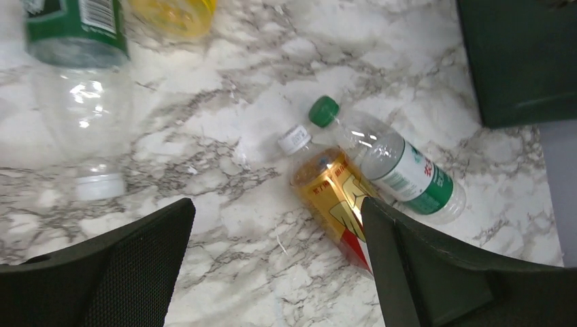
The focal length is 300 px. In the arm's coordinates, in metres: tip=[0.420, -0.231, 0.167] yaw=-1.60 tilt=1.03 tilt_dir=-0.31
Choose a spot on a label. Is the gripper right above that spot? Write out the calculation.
Label: pixel (417, 183)
Spot straight below the gripper: (215, 198)
Error right in the image ≈ 0.211 m
Error up in the image ≈ 0.017 m
Image right, in the arm's axes = (cos(yaw), sin(yaw)) = (cos(-1.60), sin(-1.60)) = (-0.029, -1.000)
Image up, in the arm's axes = (-sin(yaw), cos(yaw)) = (1.000, -0.029)
Move = error right × image right + error up × image up = 0.211 × (-0.029, -1.000) + 0.017 × (1.000, -0.029) = (0.011, -0.211) m
New position = tip + move = (0.420, -0.231) + (0.011, -0.211) = (0.431, -0.442) m
Distance to move = √(0.011² + (-0.211)²) = 0.211 m
Lined up (within 0.02 m)? 0.211 ≥ 0.02, so no
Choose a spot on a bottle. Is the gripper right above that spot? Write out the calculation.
Bottle: pixel (397, 168)
Spot straight below the gripper: (215, 198)
Error right in the image ≈ 0.182 m
Error up in the image ≈ 0.032 m
Image right, in the arm's axes = (cos(yaw), sin(yaw)) = (cos(-1.60), sin(-1.60)) = (-0.029, -1.000)
Image up, in the arm's axes = (-sin(yaw), cos(yaw)) = (1.000, -0.029)
Move = error right × image right + error up × image up = 0.182 × (-0.029, -1.000) + 0.032 × (1.000, -0.029) = (0.027, -0.183) m
New position = tip + move = (0.420, -0.231) + (0.027, -0.183) = (0.447, -0.414) m
Distance to move = √(0.027² + (-0.183)²) = 0.185 m
Lined up (within 0.02 m)? 0.185 ≥ 0.02, so no
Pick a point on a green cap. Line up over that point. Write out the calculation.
Green cap: pixel (323, 112)
Spot straight below the gripper: (215, 198)
Error right in the image ≈ 0.097 m
Error up in the image ≈ 0.088 m
Image right, in the arm's axes = (cos(yaw), sin(yaw)) = (cos(-1.60), sin(-1.60)) = (-0.029, -1.000)
Image up, in the arm's axes = (-sin(yaw), cos(yaw)) = (1.000, -0.029)
Move = error right × image right + error up × image up = 0.097 × (-0.029, -1.000) + 0.088 × (1.000, -0.029) = (0.085, -0.100) m
New position = tip + move = (0.420, -0.231) + (0.085, -0.100) = (0.505, -0.331) m
Distance to move = √(0.085² + (-0.100)²) = 0.131 m
Already lined up (within 0.02 m)? 0.131 ≥ 0.02, so no
